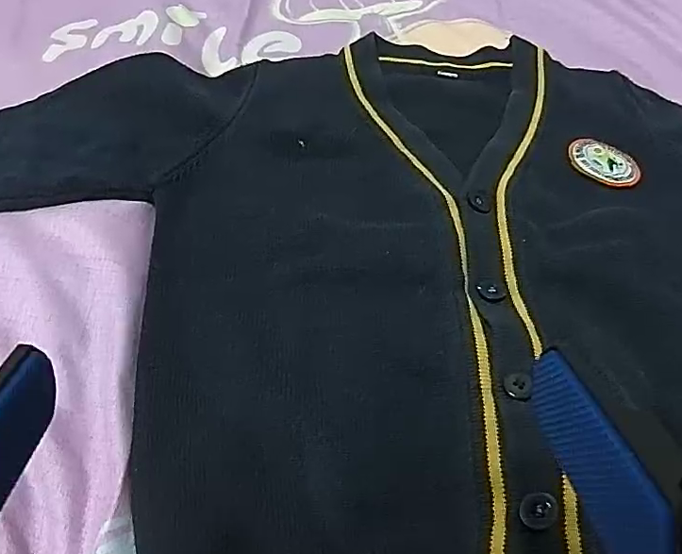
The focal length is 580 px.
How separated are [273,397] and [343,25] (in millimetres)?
350

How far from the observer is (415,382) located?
0.242 metres

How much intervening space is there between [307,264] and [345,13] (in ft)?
0.981

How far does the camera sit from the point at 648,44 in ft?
1.435

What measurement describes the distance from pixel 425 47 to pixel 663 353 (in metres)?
0.310

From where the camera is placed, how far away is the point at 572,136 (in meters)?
0.351

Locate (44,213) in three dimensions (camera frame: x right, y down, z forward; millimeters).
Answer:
(-165, -32, 294)

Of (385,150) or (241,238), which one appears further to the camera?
(385,150)

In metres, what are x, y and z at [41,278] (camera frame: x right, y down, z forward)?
(-0.150, 0.005, 0.267)

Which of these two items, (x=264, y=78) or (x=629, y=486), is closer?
(x=629, y=486)

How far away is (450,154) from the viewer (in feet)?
1.138

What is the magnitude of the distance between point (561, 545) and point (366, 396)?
0.333 feet

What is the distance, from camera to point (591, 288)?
270mm

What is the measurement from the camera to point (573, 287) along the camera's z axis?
272 mm

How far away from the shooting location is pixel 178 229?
11.80 inches

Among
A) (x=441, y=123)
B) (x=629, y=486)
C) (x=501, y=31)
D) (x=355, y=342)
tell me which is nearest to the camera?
(x=629, y=486)

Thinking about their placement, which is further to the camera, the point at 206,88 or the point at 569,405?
the point at 206,88

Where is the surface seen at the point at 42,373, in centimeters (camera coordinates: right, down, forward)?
(-5.8, 2.1, 10.3)

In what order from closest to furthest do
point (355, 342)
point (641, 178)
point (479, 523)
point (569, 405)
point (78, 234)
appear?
point (569, 405) < point (479, 523) < point (355, 342) < point (78, 234) < point (641, 178)

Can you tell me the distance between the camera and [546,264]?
0.281 m

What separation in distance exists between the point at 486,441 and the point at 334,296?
0.100 metres

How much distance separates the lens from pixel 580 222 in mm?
296

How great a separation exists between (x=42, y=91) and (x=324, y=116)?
8.64 inches
